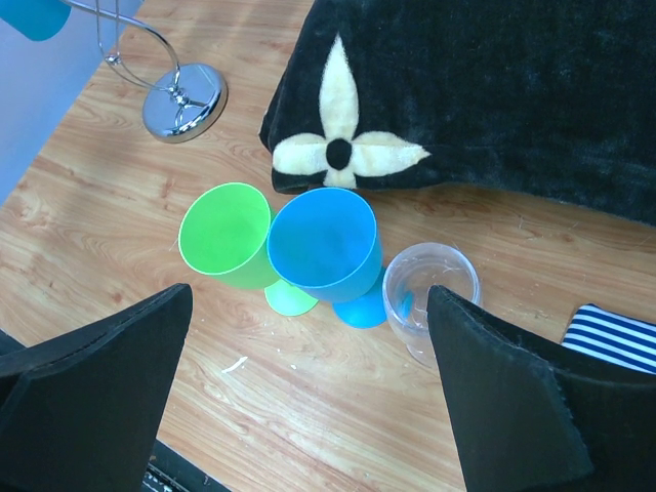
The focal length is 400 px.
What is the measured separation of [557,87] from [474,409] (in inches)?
9.72

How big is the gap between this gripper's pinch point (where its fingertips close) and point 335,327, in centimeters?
30.0

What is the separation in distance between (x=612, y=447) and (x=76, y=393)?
9.5 centimetres

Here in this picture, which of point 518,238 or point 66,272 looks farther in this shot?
point 66,272

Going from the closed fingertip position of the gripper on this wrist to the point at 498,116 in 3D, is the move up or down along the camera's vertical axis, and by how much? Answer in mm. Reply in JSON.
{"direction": "up", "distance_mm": 113}

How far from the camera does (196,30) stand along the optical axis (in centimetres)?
71.9

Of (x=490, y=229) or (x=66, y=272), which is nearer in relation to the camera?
(x=490, y=229)

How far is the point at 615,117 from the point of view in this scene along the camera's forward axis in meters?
0.26

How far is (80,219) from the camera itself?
619 millimetres

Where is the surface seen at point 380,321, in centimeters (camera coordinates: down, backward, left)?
(8.3, -42.5, -5.9)

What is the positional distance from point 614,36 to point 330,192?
20.5 centimetres

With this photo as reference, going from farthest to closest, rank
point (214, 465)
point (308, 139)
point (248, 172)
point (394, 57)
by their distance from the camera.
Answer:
point (248, 172) → point (214, 465) → point (308, 139) → point (394, 57)

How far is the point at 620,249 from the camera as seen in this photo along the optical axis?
0.39 metres

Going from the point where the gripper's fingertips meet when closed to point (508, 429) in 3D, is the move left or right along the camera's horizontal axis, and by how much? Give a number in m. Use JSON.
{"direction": "right", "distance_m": 0.046}

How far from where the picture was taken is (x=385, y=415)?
39.1cm

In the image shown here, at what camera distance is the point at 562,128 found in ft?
0.91

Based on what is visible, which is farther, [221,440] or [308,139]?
[221,440]

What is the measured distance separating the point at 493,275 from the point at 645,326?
0.429ft

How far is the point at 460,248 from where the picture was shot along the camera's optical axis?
0.43 m

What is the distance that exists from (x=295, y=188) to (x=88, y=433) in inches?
12.59

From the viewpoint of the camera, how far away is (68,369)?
0.08 m

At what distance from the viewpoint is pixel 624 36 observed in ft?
0.78

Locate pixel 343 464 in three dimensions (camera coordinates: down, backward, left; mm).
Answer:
(216, -386, -18)

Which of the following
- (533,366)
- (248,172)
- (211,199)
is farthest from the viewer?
(248,172)

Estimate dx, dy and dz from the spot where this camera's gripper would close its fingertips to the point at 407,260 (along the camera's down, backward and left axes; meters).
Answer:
(-0.008, -0.116, -0.061)

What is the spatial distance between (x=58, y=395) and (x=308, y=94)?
335 mm

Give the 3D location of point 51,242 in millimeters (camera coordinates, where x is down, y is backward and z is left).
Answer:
(-1, -619, 429)
